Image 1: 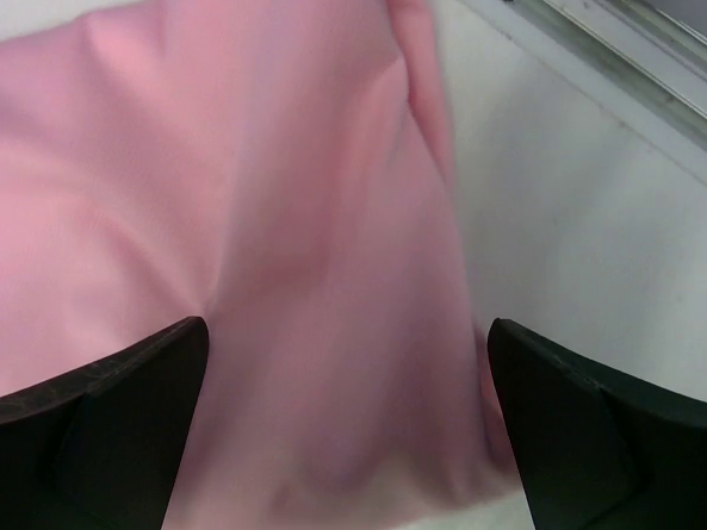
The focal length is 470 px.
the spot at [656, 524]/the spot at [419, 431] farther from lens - The spot at [419, 431]
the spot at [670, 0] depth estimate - 15.5cm
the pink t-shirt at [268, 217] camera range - 15.4cm
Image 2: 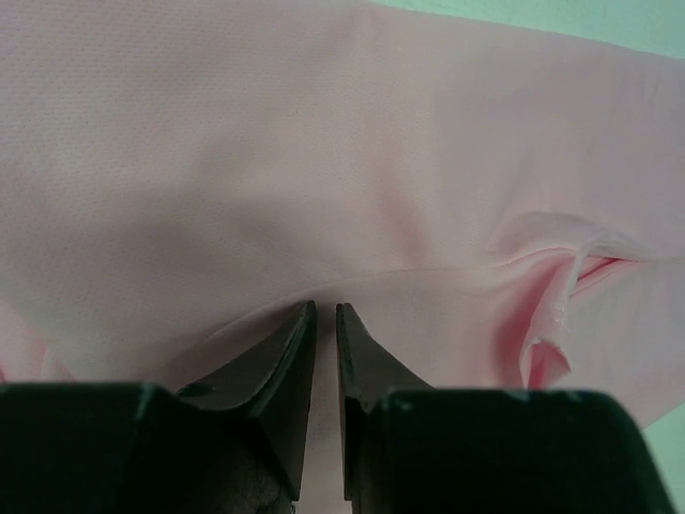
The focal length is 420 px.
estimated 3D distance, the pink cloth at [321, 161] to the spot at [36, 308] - 9.5cm
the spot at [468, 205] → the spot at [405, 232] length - 3.3cm
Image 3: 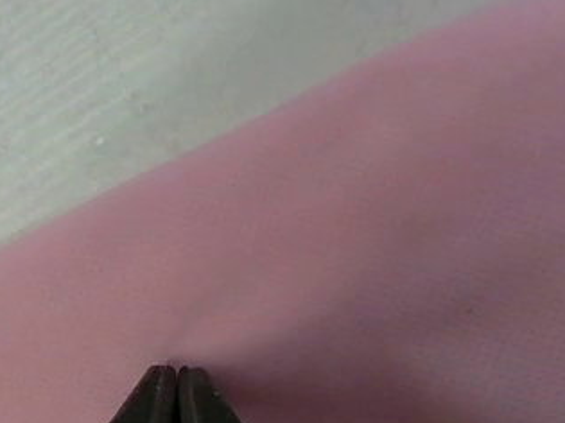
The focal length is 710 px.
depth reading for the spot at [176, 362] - 14.2cm
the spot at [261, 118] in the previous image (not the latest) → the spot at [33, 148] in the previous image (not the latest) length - 6.3cm
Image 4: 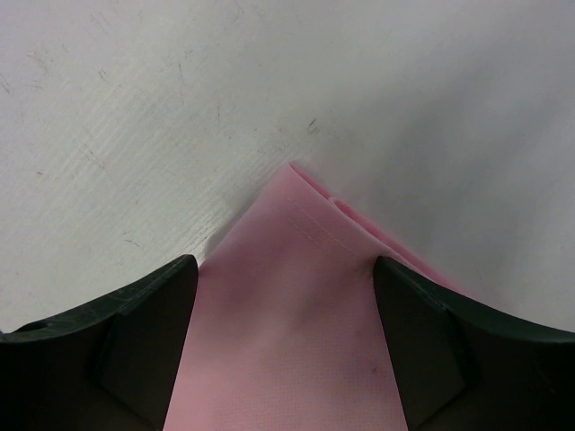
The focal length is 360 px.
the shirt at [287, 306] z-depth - 15.4cm
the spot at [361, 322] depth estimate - 15.2cm
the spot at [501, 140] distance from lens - 14.0cm
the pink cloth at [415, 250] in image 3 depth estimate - 13.9cm
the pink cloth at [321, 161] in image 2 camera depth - 14.4cm
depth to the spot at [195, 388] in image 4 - 16.3cm
